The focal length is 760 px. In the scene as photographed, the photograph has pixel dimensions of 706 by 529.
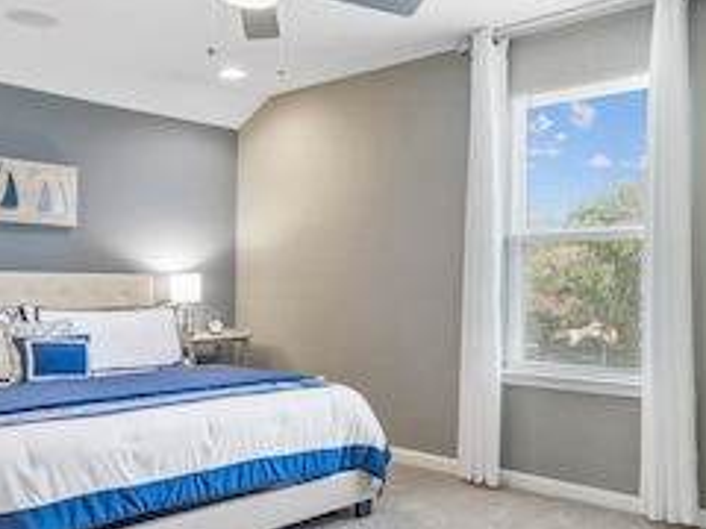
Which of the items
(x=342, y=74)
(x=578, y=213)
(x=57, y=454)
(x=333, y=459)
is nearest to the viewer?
(x=57, y=454)

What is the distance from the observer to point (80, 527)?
265 cm

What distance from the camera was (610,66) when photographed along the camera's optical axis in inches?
157

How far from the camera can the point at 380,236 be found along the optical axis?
501 centimetres

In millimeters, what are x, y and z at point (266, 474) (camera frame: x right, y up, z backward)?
(-370, -914, -3263)

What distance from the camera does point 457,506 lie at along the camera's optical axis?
12.8 ft

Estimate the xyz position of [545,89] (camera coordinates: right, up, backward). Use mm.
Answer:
(1084, 971, -4261)

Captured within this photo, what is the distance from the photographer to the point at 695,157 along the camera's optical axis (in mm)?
3609

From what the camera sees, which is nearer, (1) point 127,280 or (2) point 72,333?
(2) point 72,333

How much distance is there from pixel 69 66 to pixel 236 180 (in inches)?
62.6

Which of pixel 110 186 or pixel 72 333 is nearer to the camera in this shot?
pixel 72 333

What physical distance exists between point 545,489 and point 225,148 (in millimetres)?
3513

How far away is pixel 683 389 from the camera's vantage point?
138 inches

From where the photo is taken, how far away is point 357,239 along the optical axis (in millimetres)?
5155

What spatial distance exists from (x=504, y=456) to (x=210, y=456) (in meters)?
1.95

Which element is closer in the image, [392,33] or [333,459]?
[333,459]

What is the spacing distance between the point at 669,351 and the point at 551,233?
1.01 m

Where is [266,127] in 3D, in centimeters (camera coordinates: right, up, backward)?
(-65, 103, -583)

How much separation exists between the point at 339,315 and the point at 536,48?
216cm

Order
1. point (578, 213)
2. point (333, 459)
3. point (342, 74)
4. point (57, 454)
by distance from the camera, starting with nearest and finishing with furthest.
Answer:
point (57, 454), point (333, 459), point (578, 213), point (342, 74)

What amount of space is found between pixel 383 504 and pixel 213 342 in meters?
2.08

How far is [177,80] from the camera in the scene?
5250mm

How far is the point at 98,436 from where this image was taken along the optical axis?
2.76m
